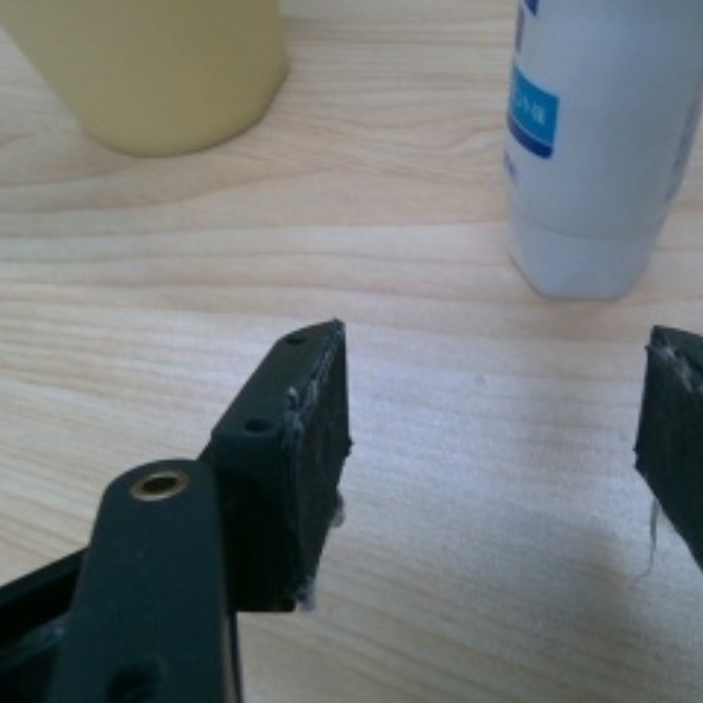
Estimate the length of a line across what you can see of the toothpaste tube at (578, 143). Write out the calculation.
Physical size ≈ 3.4 cm
Edges: (508, 138), (689, 153)
Size in pixels = √((689 - 508)² + (153 - 138)²) = 182 px
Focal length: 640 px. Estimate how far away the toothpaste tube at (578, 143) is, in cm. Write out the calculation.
Distance from the camera = focal length · physical size / size in pixels = 640 · 3.4 / 182 = 12.0 cm
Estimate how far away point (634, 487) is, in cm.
13.0
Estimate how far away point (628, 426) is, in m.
0.138
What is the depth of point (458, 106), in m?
0.201
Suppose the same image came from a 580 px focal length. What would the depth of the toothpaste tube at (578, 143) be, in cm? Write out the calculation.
Distance from the camera = focal length · physical size / size in pixels = 580 · 3.4 / 182 = 10.8 cm
